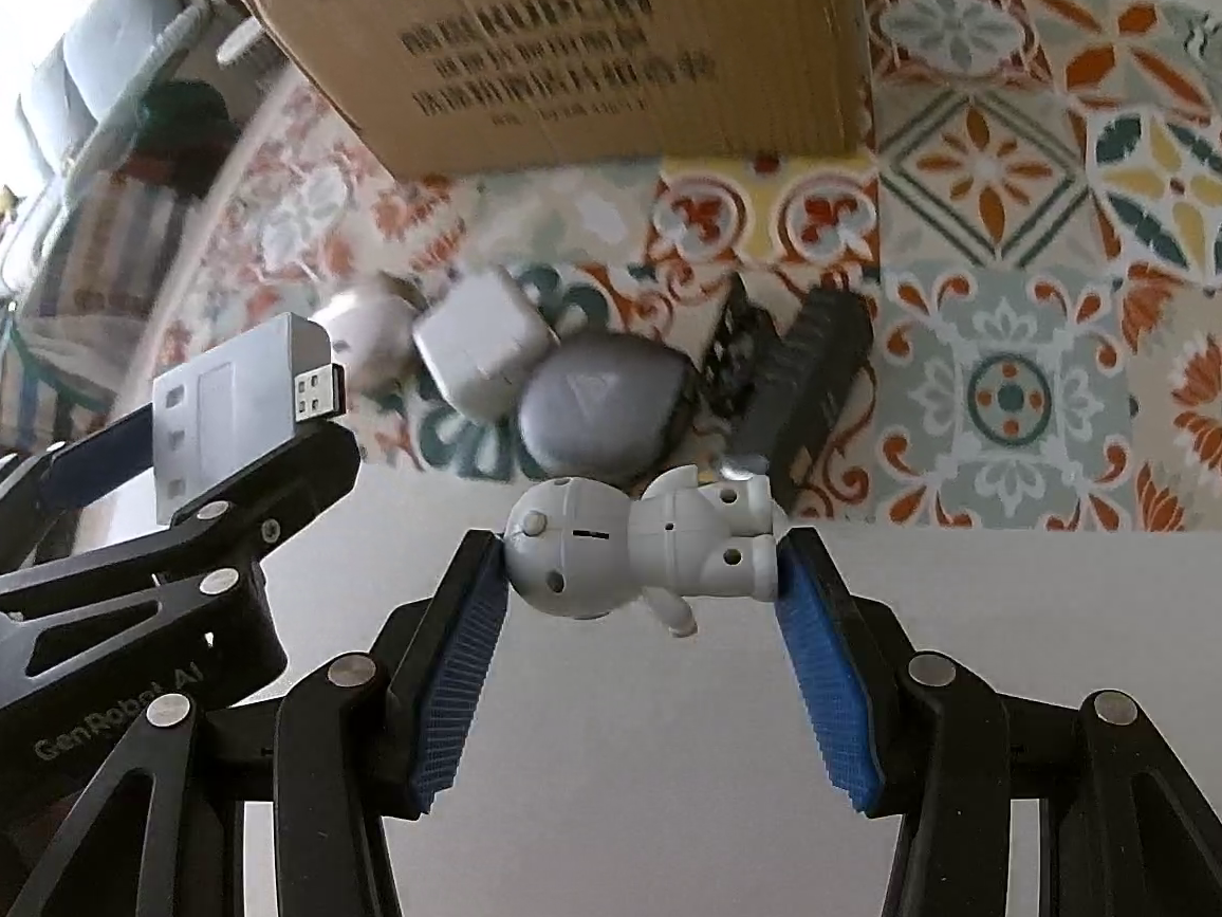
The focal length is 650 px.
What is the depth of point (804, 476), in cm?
19.5
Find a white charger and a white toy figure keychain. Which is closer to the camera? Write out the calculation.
White charger: pixel (480, 342), depth ≈ 22.5 cm
White toy figure keychain: pixel (586, 547), depth ≈ 10.8 cm
Depths: 10.8 < 22.5
Closer: white toy figure keychain
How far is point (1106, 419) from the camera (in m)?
0.175
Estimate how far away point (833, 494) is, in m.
0.196
